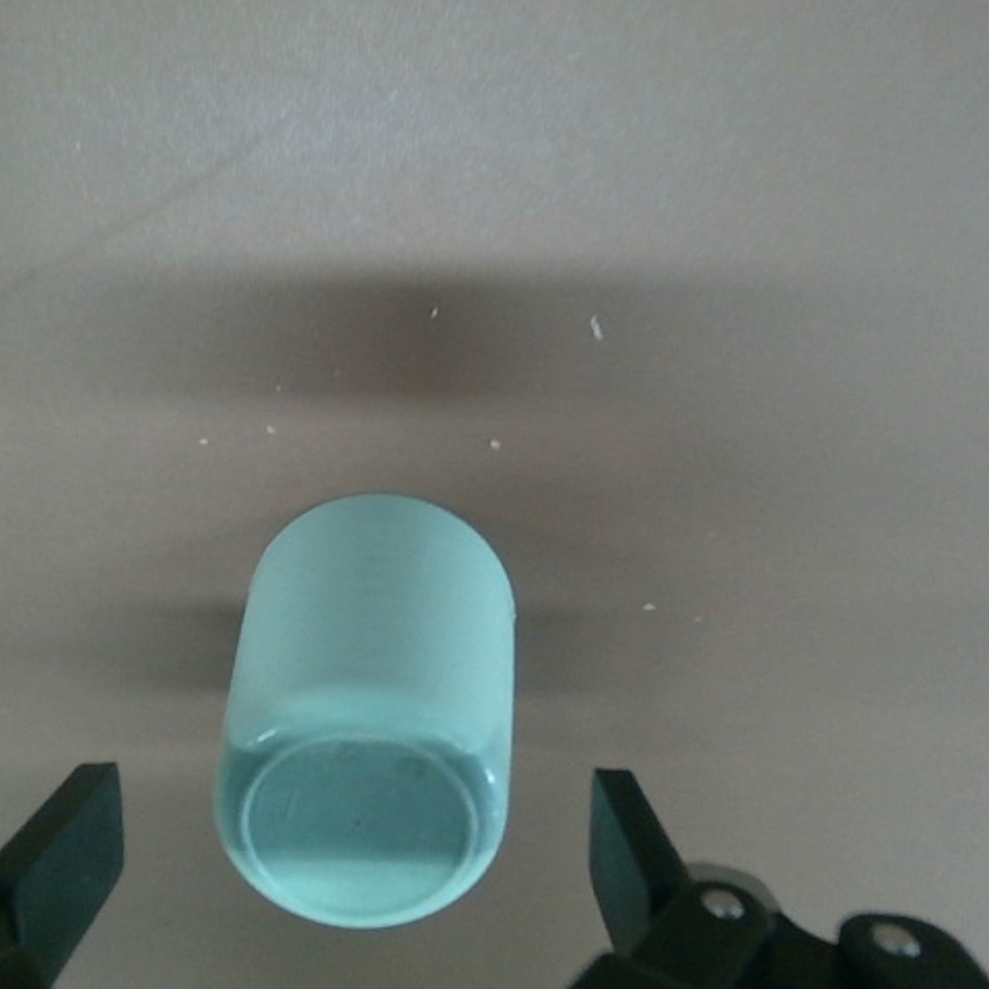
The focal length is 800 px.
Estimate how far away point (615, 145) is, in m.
0.184
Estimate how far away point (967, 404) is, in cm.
20.4
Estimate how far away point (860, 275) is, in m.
0.193
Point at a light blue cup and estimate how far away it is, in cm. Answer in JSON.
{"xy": [367, 720], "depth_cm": 13.7}
